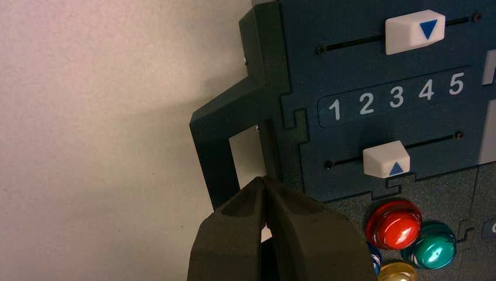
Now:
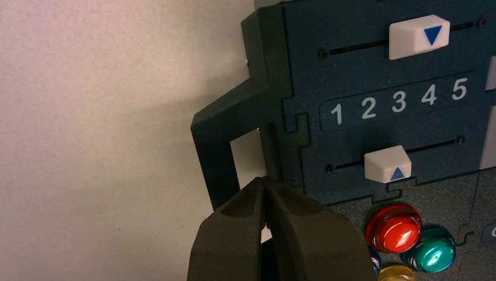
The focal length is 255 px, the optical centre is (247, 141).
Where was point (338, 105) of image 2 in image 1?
[336, 100]
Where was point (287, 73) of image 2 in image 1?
[285, 70]
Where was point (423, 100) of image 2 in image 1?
[421, 95]
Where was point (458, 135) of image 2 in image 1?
[456, 130]
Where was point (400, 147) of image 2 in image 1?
[398, 142]
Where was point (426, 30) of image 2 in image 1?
[421, 25]
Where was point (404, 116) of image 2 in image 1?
[402, 112]
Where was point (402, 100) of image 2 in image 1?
[399, 95]
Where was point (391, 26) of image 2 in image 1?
[387, 21]
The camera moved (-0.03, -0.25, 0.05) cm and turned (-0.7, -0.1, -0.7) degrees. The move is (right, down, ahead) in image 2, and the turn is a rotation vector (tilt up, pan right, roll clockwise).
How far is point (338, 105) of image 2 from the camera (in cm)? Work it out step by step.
In image 1: (336, 100)
Lens distortion: small
Corrected for the turn = (336, 100) rotated by (0.7, 0.1, 0.7) degrees = (337, 98)
Disparity in y = 98 - 105 = -7 px, too small to triangulate
Depth ≈ 10.8 cm
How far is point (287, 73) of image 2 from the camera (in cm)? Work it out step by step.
In image 1: (285, 70)
Lens distortion: small
Corrected for the turn = (285, 70) rotated by (0.7, 0.1, 0.7) degrees = (286, 67)
Disparity in y = 67 - 73 = -6 px, too small to triangulate
Depth ≈ 10.0 cm
